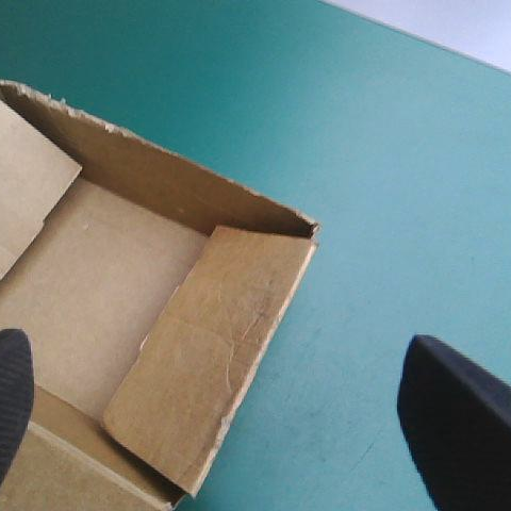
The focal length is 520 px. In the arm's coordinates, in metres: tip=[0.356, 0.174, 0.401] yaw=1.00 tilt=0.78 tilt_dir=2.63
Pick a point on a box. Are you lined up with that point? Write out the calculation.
Box: at (147, 274)
Where the gripper would land, going straight down: (231, 438)
Error right in the picture ~ -0.073 m
Error up in the picture ~ 0.132 m
Picture right, in the arm's axes = (cos(yaw), sin(yaw)) = (cos(1.00), sin(1.00)) = (0.540, 0.841)
Picture up, in the arm's axes = (-sin(yaw), cos(yaw)) = (-0.841, 0.540)
Move = error right * picture right + error up * picture up = -0.073 * (0.540, 0.841) + 0.132 * (-0.841, 0.540) = (-0.150, 0.010) m
Goal = tip + move = (0.356, 0.174) + (-0.150, 0.010) = (0.206, 0.184) m
Distance to move = sqrt((-0.150)**2 + 0.010**2) = 0.150 m
Lined up (within 0.02 m)? 0.150 >= 0.02, so no
